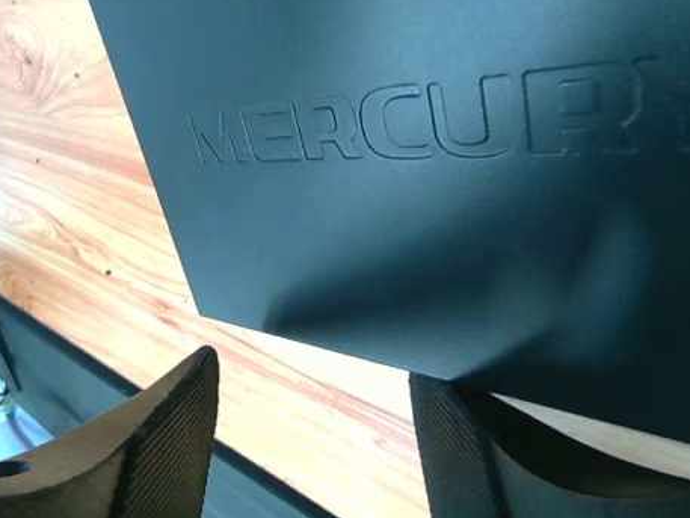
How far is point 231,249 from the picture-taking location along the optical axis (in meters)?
0.14

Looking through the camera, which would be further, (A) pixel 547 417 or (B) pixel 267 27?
(A) pixel 547 417

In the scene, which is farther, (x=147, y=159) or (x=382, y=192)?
(x=147, y=159)

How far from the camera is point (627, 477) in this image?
6.9 cm

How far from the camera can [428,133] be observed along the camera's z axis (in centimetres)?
9.0

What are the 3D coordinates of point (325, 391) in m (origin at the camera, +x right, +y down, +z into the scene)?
(-0.006, 0.043, 0.187)

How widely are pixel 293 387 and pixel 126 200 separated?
94mm

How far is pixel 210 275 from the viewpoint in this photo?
150 millimetres

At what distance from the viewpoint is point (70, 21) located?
0.618 feet

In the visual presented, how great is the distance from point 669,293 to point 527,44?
37 mm

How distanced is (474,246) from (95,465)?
0.06 metres

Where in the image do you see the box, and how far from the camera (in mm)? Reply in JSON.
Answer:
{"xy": [447, 70], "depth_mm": 83}

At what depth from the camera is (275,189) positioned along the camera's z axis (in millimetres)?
119

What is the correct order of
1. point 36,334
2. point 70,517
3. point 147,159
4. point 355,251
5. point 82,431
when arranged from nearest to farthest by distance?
point 70,517
point 82,431
point 355,251
point 147,159
point 36,334

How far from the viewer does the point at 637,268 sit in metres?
0.08

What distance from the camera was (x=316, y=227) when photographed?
0.12 m

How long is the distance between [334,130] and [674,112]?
52 mm

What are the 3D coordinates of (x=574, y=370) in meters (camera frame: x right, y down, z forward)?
(0.036, 0.017, 0.092)
